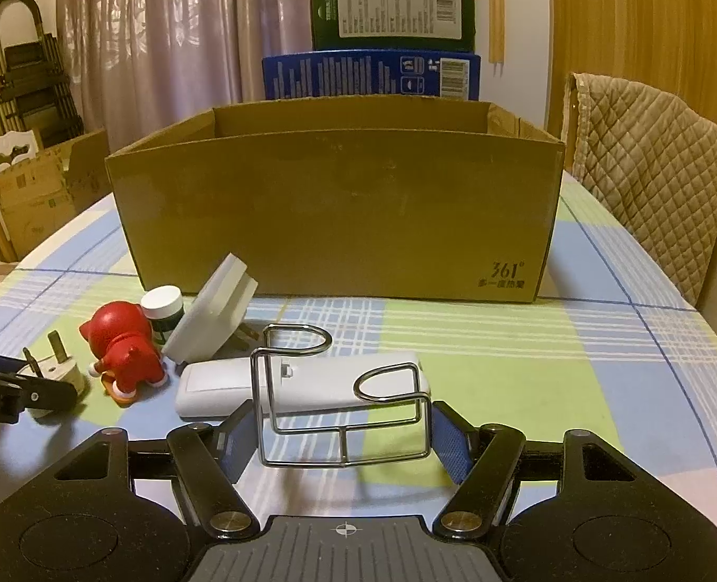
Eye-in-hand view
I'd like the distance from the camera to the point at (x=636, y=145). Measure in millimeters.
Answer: It's 542 millimeters away.
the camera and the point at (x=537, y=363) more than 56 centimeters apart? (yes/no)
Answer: no
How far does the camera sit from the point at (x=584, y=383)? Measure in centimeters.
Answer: About 21.6 centimeters from the camera.
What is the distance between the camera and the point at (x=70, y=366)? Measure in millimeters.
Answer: Its depth is about 201 millimeters.
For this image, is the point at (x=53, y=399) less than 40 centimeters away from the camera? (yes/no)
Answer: yes
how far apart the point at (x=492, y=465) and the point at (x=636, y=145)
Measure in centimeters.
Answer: Approximately 73.1 centimeters.
